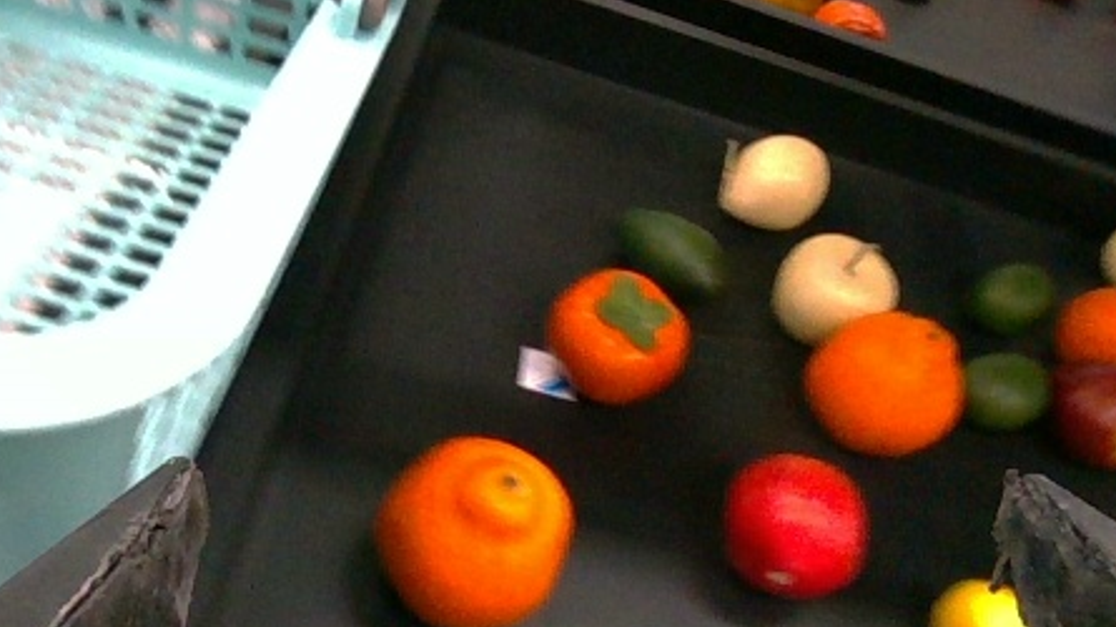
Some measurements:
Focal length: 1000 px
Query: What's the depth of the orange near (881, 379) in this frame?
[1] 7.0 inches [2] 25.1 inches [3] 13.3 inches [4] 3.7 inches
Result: 2
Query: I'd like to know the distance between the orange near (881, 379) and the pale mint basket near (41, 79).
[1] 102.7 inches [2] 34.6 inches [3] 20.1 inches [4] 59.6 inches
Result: 3
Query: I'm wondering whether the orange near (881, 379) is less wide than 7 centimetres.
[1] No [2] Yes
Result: 1
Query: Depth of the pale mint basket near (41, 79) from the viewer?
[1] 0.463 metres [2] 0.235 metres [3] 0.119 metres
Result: 1
